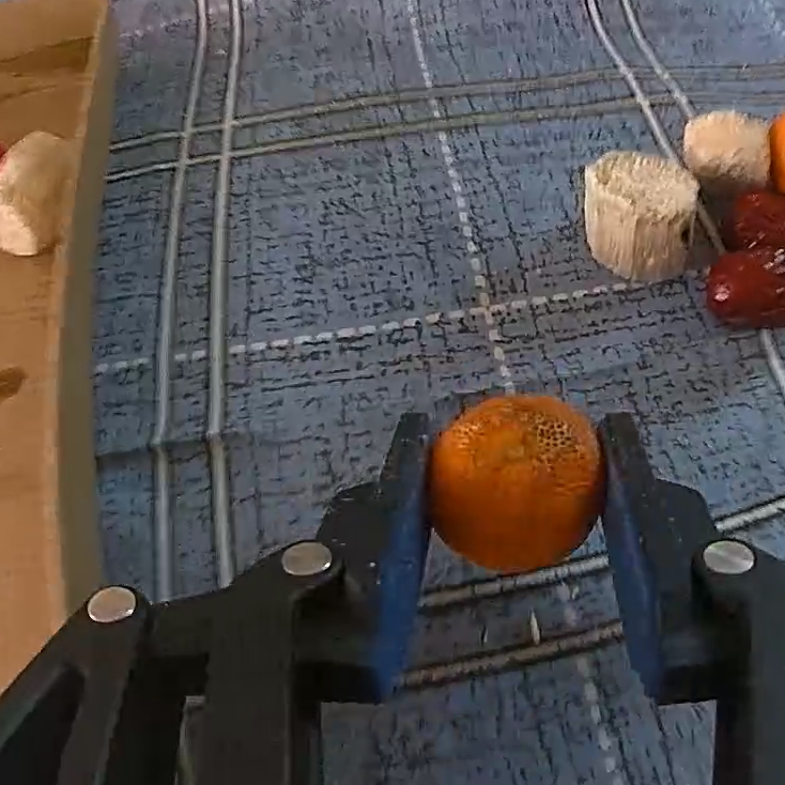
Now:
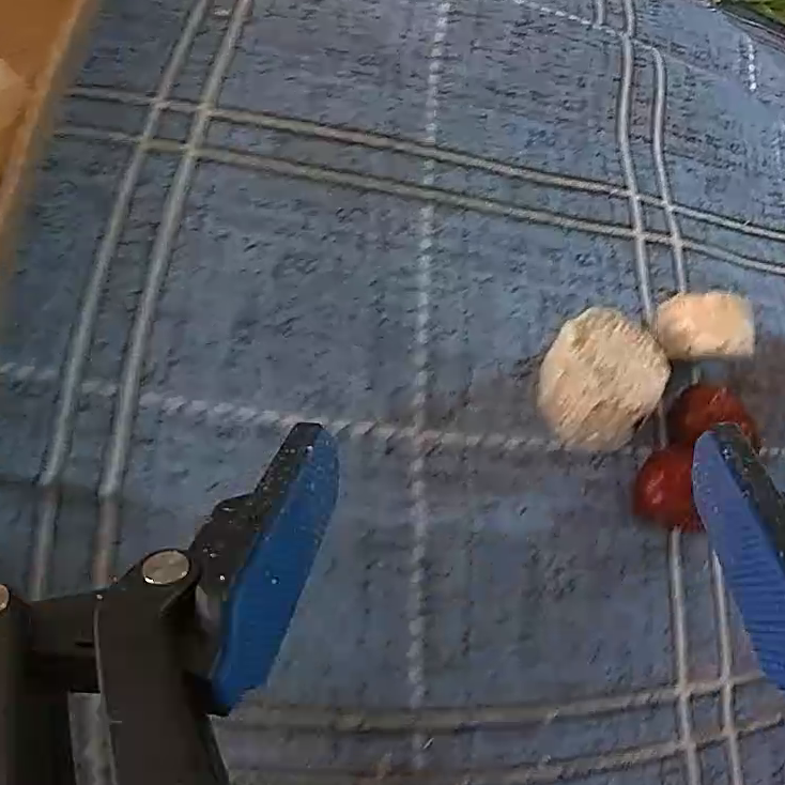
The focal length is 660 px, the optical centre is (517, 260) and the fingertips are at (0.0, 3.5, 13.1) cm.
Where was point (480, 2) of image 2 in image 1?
out of view
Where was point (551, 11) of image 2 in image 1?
out of view
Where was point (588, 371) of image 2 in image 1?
[619, 199]
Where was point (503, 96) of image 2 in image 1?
[482, 34]
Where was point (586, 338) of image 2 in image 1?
[609, 177]
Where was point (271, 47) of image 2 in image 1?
[269, 62]
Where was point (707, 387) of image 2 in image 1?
[746, 193]
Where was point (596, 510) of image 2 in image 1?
[678, 333]
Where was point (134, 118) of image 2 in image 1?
[168, 149]
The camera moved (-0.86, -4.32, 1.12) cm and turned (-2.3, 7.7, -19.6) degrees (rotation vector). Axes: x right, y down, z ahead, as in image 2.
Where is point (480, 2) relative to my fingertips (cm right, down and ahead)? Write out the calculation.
Same point in image 1: out of view, so can't triangulate
Depth by eye ≈ 22.4 cm
Right of the camera ≈ -1.3 cm
Down from the camera ≈ -9.3 cm
Offset = (right, down, depth) - fingertips = (-1.3, -9.3, 22.4) - (0.0, 3.5, 13.1) = (-1.3, -12.8, 9.3) cm
Is that point where the fingertips would close? no
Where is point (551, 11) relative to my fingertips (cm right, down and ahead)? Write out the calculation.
Same point in image 1: out of view, so can't triangulate
Depth by eye ≈ 24.4 cm
Right of the camera ≈ 1.3 cm
Down from the camera ≈ -9.7 cm
Offset = (right, down, depth) - fingertips = (1.3, -9.7, 24.4) - (0.0, 3.5, 13.1) = (1.3, -13.2, 11.3) cm
Is that point where the fingertips would close? no
